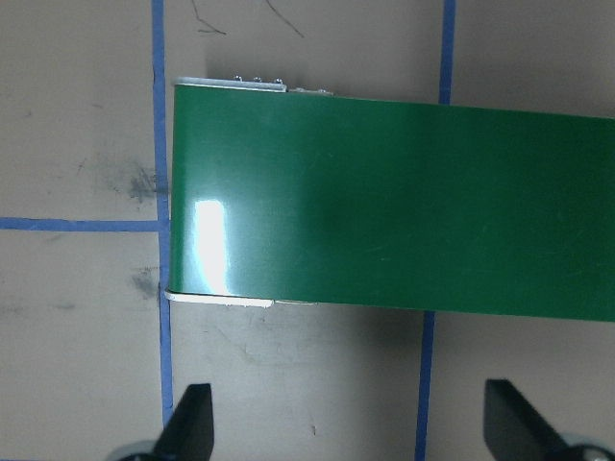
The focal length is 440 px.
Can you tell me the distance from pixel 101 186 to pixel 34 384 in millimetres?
201

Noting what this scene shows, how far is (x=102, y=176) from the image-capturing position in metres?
0.389

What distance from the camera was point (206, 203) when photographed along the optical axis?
32.4 cm

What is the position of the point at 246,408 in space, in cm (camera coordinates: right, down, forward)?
(-6.2, 17.0, 42.1)

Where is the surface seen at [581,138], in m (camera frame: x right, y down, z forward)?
(0.196, -0.066, 0.321)

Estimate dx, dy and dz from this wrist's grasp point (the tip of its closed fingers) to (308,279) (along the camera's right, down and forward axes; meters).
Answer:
(-0.014, -0.022, 0.168)

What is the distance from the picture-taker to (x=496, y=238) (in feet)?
1.075

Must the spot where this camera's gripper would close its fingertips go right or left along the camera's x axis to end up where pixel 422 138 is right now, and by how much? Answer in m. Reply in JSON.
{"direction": "right", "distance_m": 0.067}

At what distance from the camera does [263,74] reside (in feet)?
1.238

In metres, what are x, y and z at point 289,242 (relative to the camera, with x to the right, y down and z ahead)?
(-0.016, 0.009, 0.327)

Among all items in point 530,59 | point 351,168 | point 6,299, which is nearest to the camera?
point 351,168

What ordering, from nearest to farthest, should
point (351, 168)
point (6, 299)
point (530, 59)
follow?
point (351, 168) < point (530, 59) < point (6, 299)

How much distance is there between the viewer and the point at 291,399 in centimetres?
42.0

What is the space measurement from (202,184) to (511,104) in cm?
26.9

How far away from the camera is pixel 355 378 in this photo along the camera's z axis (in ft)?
1.368

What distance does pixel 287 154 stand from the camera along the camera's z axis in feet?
1.049

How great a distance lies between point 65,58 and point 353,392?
0.390 meters

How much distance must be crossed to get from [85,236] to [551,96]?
0.426 m

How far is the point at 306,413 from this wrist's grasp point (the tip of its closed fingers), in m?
0.286

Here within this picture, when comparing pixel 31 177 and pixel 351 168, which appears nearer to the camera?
pixel 351 168

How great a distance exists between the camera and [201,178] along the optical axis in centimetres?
32.2

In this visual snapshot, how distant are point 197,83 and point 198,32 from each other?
0.291ft

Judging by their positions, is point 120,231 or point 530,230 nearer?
point 530,230

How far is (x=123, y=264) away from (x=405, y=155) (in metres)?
0.264

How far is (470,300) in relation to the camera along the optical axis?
330mm

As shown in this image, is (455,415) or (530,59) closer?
(530,59)

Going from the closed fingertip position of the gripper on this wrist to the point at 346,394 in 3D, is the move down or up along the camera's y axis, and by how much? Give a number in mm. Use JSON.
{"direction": "down", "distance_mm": 97}
